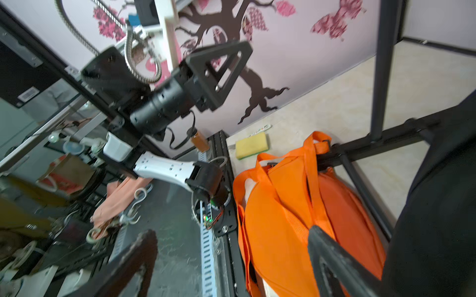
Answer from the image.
the orange fabric at column 298, row 198 from gripper fingertips - 32.3 centimetres
